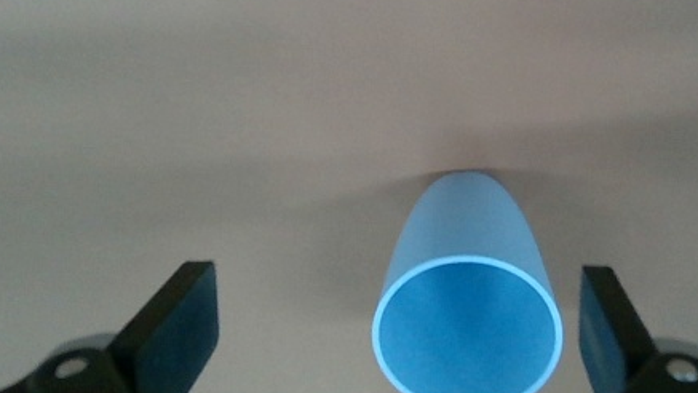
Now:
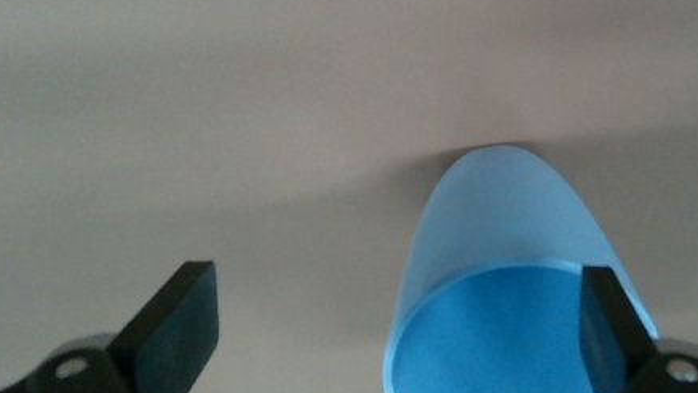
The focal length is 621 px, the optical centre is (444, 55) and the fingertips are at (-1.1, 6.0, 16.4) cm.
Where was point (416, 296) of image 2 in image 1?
[398, 276]
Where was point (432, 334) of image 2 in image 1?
[409, 309]
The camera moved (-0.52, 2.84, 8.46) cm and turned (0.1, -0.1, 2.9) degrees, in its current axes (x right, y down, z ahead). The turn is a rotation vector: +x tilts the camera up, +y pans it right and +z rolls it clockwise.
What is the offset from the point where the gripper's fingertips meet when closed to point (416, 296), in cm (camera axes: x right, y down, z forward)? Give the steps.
In image 1: (398, 276)
Lens distortion: small, but the parallax is too slight for a reliable depth
Depth ≈ 17.2 cm
Right of the camera = (x - centre x) · depth / focal length = (416 - 444) · 17.2 / 621 = -0.8 cm
Down from the camera = (y - centre y) · depth / focal length = (296 - 55) · 17.2 / 621 = 6.7 cm
From the fingertips = (right, down, depth) - fingertips = (-0.8, 6.7, 17.2) - (-1.1, 6.0, 16.4) = (0.3, 0.7, 0.8) cm
Between the fingers? maybe
